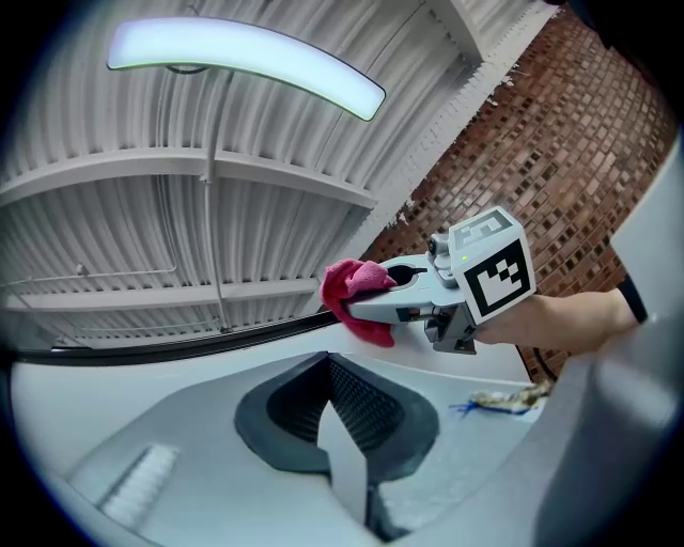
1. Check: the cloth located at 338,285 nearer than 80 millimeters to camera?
No.
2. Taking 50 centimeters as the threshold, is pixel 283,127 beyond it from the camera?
Yes.
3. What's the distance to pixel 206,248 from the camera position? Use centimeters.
114.4 centimeters.
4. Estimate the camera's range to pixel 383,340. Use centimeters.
I'd estimate 17.7 centimeters.
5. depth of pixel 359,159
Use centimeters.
It's 112.4 centimeters away.
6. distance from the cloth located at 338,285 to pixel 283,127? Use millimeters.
Somewhere around 1108 millimeters.
